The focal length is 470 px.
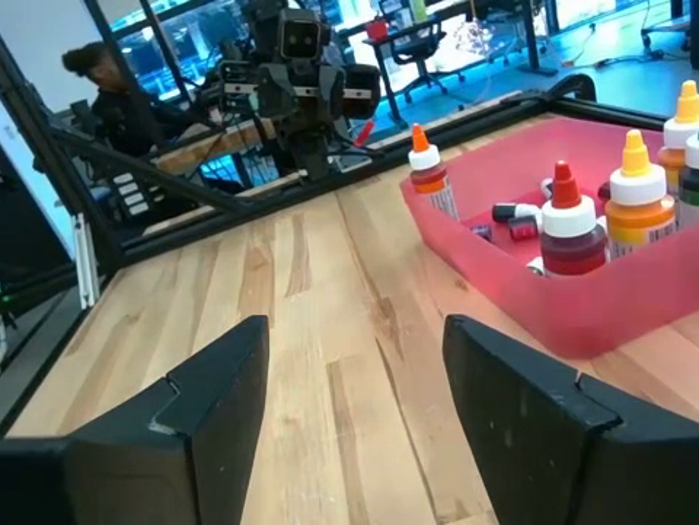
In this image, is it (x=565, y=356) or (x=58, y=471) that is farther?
(x=565, y=356)

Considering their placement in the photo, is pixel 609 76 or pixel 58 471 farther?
pixel 609 76

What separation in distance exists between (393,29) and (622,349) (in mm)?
3776

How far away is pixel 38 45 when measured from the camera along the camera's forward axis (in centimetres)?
311.2

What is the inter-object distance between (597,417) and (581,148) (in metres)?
0.418

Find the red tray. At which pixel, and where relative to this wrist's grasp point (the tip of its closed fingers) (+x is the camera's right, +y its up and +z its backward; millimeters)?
(615, 314), offset (150, -11, -173)

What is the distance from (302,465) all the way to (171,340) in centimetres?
25.3

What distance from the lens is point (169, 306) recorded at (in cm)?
56.4

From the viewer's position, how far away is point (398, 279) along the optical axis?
453 millimetres

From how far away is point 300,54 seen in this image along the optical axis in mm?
545

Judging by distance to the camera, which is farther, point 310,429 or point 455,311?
point 455,311

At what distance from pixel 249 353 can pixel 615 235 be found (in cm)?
29.2

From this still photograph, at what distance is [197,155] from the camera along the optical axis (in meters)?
1.565

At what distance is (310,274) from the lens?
1.703 feet

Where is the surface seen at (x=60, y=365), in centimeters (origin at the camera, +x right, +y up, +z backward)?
(-33.1, -11.7, -52.1)

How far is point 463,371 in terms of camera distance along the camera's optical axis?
0.346 feet

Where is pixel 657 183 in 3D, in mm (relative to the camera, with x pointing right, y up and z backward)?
(175, 45, -278)

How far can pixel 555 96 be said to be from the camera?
2.371ft
